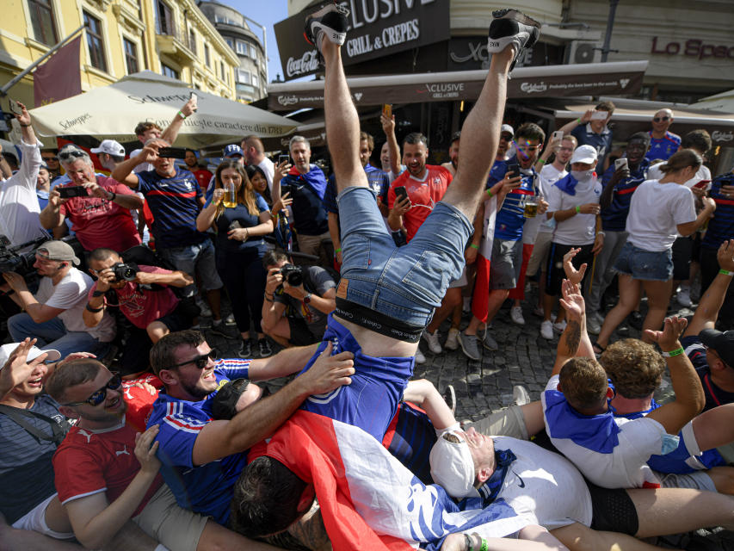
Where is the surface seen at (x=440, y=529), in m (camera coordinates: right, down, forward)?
(0.31, 1.08, 1.51)

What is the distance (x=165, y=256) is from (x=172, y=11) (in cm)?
2622

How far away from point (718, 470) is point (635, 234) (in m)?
2.36

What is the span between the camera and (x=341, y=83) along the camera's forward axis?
197 cm

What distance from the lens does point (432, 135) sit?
9.89 meters

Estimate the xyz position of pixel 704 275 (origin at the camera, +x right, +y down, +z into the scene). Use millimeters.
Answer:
(4077, 4, 4238)

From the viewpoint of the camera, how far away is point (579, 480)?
1790mm

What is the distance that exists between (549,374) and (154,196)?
181 inches

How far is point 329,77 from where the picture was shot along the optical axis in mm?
1998

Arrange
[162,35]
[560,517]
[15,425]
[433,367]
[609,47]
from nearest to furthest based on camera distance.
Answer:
[560,517] → [15,425] → [433,367] → [609,47] → [162,35]

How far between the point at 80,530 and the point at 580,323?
2.82 metres

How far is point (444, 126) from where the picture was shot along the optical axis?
971cm

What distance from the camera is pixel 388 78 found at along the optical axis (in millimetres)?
5987

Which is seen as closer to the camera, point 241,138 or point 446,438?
point 446,438

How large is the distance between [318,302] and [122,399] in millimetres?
1391

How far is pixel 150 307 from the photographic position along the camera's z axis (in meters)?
3.33

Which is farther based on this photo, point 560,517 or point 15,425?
point 15,425

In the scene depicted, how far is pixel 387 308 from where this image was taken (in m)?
1.66

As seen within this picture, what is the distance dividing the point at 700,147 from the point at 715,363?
336 centimetres

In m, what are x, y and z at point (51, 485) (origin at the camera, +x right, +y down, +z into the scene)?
(-1.66, 1.11, 1.90)

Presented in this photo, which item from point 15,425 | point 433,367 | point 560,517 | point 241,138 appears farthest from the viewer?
point 241,138

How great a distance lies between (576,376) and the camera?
5.67 feet

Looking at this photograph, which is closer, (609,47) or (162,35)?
(609,47)
